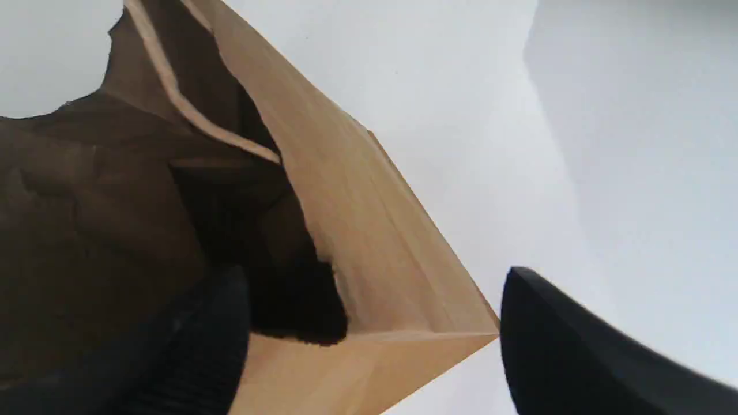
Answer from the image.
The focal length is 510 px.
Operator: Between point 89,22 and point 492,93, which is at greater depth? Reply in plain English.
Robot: Seen from the camera, of point 89,22 and point 492,93 the further one is point 89,22.
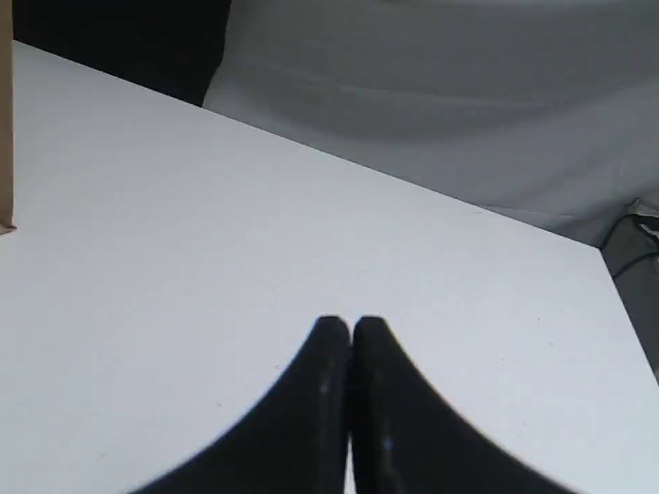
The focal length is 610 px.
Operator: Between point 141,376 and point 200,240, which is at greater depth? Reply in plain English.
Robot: Seen from the camera, of point 141,376 and point 200,240 the further one is point 200,240.
